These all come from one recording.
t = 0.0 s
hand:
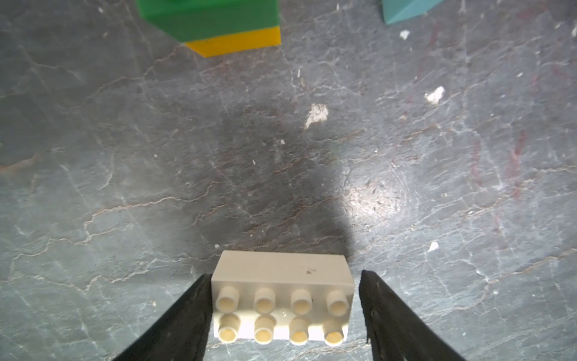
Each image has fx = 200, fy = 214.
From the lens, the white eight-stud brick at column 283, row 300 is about 0.086 metres away.
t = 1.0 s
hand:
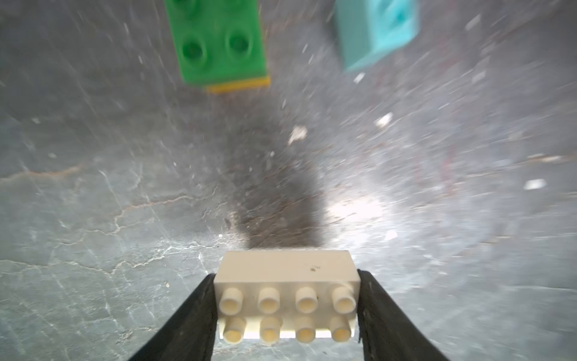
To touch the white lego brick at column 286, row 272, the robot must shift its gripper 0.001 metres to the left, 0.012 metres up and 0.002 metres back.
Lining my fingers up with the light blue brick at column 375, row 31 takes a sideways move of 0.032 metres to the right.
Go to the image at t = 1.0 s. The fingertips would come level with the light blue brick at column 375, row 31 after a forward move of 0.026 metres.
